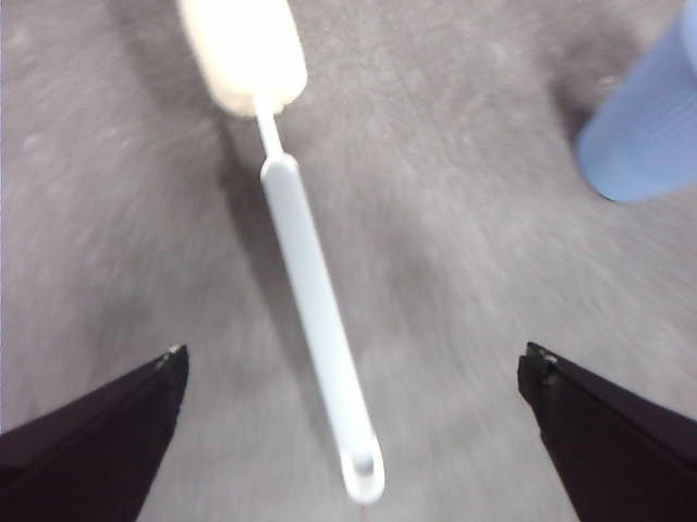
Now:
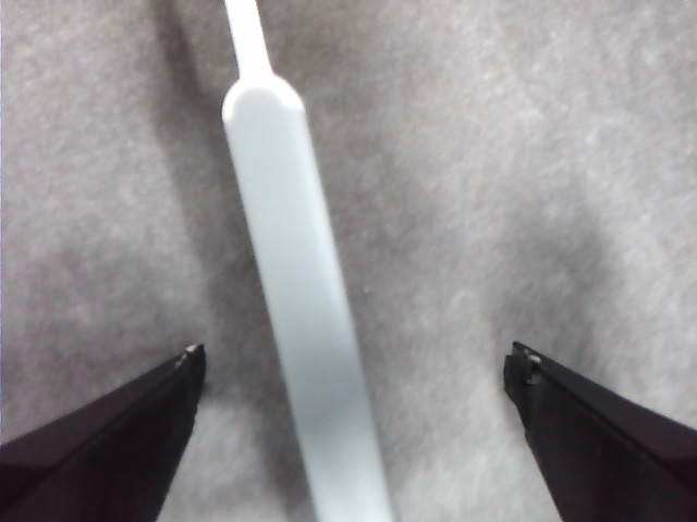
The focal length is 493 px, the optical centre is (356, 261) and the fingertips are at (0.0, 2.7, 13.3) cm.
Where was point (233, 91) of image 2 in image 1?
[265, 164]
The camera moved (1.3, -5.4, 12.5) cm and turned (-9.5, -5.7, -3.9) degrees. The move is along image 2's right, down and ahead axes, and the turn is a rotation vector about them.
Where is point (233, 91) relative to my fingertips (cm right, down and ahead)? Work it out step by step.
In image 1: (265, 164)
Lens distortion: small
Corrected for the turn = (265, 164) rotated by (9.5, 5.7, 3.9) degrees = (322, 73)
Parallax in x = 322 - 233 = 89 px
Pixels from centre = 322 - 356 = -34 px
Depth = (focal length * move right - pixels from centre * move ahead) / parallax = (493 * 1.3 - (-34) * 12.5) / 89 = (640.9 - (-425)) / 89 = 1065.9 / 89 = 12.0 cm
Right of the camera = (x - centre x) * depth / focal length = (233 - 356) * 12.0 / 493 = -3.0 cm
Down from the camera = (y - centre y) * depth / focal length = (91 - 261) * 12.0 / 493 = -4.1 cm
Offset = (right, down, depth) - fingertips = (-3.0, -4.1, 12.0) - (0.0, 2.7, 13.3) = (-3.0, -6.8, -1.3) cm
Between the fingers? no
